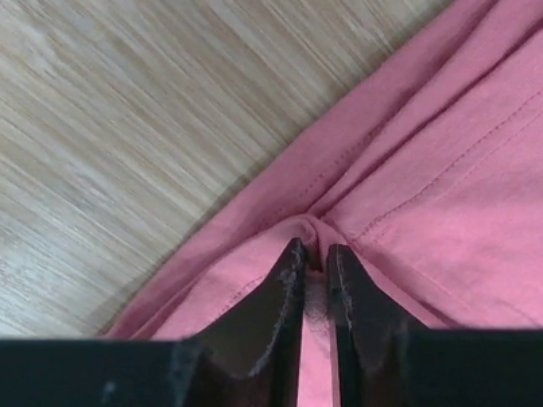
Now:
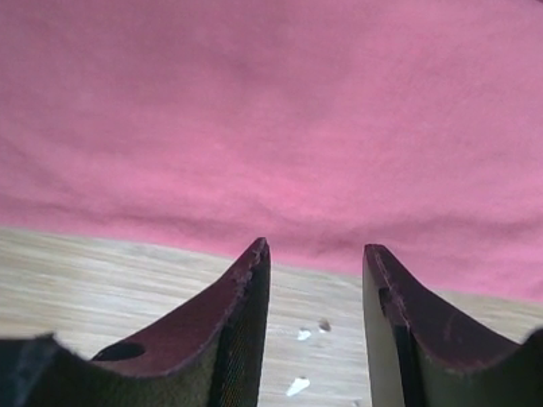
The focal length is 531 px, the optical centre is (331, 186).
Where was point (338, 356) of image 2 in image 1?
out of view
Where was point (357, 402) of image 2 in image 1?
out of view
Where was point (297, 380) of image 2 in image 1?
out of view
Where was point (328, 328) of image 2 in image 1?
out of view
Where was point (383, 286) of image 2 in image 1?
on the gripper
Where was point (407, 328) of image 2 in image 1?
on the gripper
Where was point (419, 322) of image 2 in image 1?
on the gripper
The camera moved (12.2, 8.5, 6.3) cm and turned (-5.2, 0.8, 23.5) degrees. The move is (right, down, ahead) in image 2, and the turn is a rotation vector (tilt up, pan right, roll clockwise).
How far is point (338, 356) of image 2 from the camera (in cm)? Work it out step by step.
Same point in image 1: out of view, so can't triangulate
Depth by eye ~ 27.8 cm
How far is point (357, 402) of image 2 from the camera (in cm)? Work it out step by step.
Same point in image 1: out of view, so can't triangulate
Depth by eye ~ 30.8 cm
